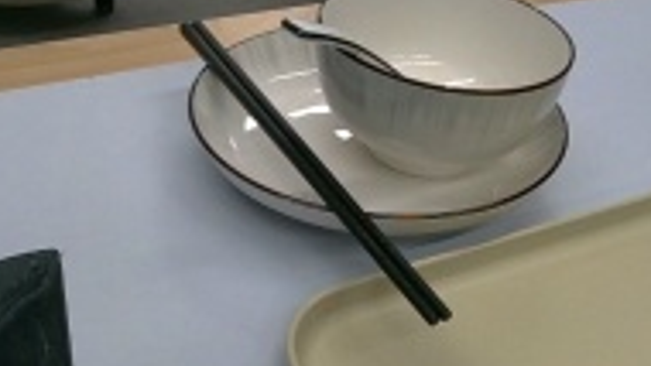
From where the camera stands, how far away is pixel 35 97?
1.346ft

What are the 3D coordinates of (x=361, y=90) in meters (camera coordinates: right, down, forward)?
(0.015, -0.038, 0.312)

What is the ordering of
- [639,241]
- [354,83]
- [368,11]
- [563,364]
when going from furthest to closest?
[368,11]
[639,241]
[354,83]
[563,364]

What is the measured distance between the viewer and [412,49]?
0.385 m

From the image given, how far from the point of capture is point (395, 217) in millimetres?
293

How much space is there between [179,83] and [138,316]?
0.186 metres

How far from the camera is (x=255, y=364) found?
26.8 centimetres

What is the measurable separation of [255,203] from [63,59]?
22.0 centimetres

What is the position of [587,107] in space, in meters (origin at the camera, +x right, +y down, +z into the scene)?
(0.151, -0.043, 0.438)

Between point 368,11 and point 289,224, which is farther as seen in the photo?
point 368,11

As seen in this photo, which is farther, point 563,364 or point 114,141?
point 114,141

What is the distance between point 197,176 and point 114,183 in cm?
3.9

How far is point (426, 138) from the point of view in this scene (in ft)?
1.025

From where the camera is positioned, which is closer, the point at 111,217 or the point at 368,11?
the point at 111,217

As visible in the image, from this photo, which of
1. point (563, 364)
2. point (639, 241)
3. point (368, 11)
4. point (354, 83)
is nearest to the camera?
point (563, 364)

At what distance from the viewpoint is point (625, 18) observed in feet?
1.806

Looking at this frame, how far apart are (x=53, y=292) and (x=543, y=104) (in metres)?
0.264

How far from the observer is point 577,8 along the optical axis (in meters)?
0.560

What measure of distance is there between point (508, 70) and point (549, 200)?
67 millimetres

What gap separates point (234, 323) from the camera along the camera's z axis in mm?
284

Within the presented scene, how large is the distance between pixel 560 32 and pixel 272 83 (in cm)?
14.9

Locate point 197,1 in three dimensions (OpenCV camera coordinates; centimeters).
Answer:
(-33.2, -46.4, 194.7)

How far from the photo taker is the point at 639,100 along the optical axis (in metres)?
0.450
